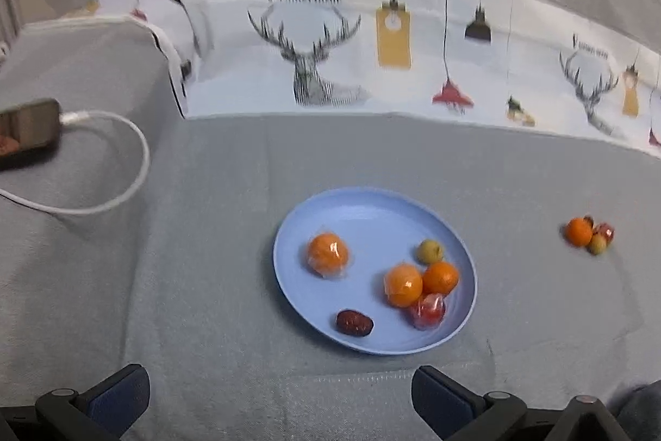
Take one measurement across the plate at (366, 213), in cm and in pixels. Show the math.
Real span ≈ 19.7 cm
Opposite edges: (280, 226), (468, 318)
Span in the image = √((468 - 280)² + (318 - 226)²) = 209 px
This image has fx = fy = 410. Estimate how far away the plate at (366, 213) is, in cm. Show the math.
Depth = focal length · real span / span in the image = 410 · 19.7 / 209 = 38.6 cm
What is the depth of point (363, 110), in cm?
57.6
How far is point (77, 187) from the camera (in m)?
0.264
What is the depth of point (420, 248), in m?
0.391
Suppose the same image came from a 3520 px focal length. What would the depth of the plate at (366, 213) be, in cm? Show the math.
Depth = focal length · real span / span in the image = 3520 · 19.7 / 209 = 331.8 cm
